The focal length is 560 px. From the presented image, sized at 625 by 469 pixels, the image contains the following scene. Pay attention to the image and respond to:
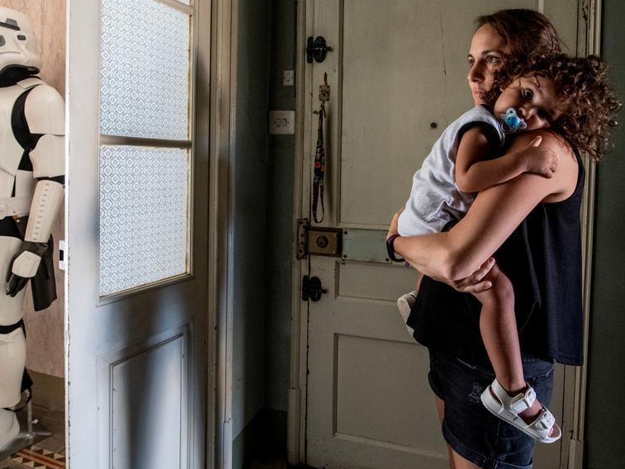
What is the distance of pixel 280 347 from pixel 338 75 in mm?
1150

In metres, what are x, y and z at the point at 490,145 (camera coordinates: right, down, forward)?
(0.32, -0.16, 0.99)

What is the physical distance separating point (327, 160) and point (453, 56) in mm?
608

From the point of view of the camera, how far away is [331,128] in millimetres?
2204

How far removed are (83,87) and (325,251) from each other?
1.11m

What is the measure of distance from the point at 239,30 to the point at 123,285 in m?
0.99

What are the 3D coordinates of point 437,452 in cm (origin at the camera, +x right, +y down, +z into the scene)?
(49, 85, 216)

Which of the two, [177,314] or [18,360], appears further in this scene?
[18,360]

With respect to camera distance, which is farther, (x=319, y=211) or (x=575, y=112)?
(x=319, y=211)

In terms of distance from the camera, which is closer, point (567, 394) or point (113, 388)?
point (113, 388)

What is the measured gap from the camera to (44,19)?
2823 millimetres

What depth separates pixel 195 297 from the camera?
1.96m

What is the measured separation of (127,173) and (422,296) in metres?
0.97

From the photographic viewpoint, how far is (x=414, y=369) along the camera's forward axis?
2177 mm

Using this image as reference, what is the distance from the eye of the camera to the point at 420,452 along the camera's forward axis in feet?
7.17

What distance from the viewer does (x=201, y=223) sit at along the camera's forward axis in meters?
1.95

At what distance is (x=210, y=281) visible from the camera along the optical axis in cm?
201

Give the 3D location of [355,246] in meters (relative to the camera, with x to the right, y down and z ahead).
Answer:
(0.17, 0.05, 2.21)

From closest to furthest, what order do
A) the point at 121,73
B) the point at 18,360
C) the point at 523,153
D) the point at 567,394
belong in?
the point at 523,153 < the point at 121,73 < the point at 567,394 < the point at 18,360

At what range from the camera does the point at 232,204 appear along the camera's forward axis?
2.02 meters

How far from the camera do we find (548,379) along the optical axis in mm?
1121

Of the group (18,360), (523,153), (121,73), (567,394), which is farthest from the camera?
(18,360)

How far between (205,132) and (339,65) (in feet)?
2.04
